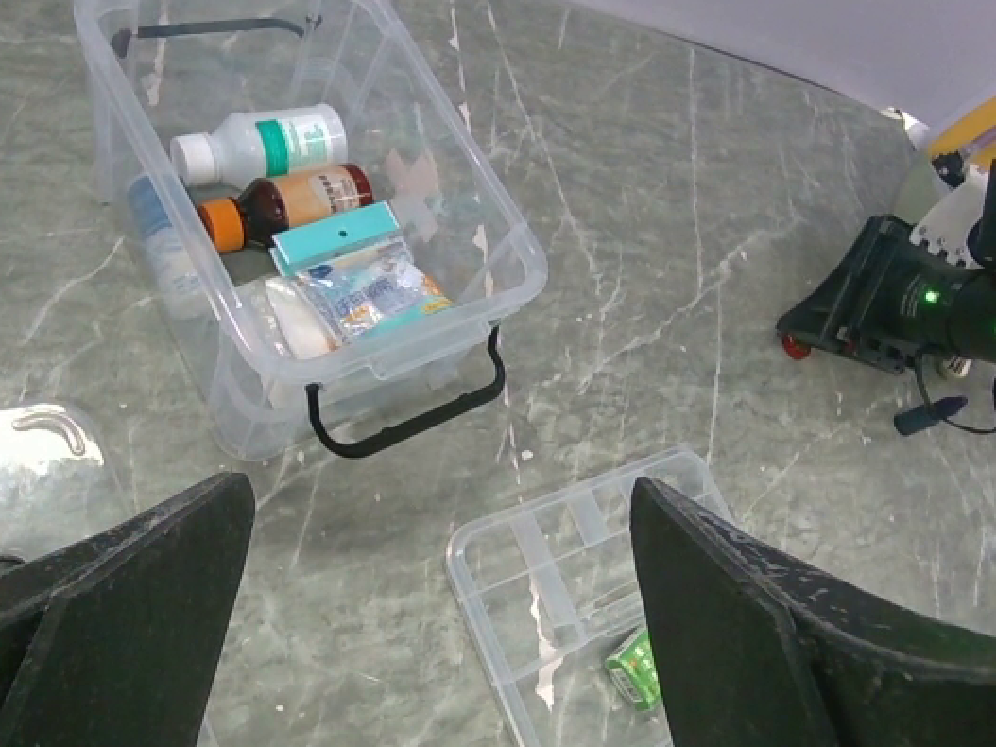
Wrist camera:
If the small green packet near column 632, row 666 started tipping sideways toward the brown bottle near column 284, row 203, which side of the small green packet near column 632, row 666, left or right as the camera sees it, would need a brace?
left
If the photo is rotated 180 degrees, on which side of the white bottle near column 274, row 142 does the small green packet near column 632, row 666 appear, right or left?
left
Is a left pan the correct fix for the white bottle near column 274, row 142 being off-centre?
yes
